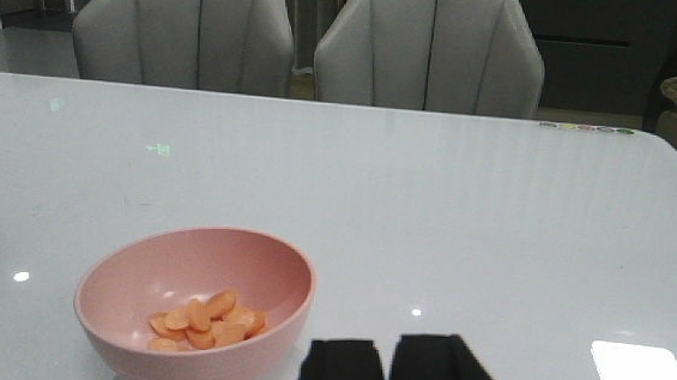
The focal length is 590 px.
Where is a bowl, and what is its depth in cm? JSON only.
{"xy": [164, 270], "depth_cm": 40.8}
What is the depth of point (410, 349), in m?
0.113
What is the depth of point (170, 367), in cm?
30.4
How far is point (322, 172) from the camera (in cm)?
67.1
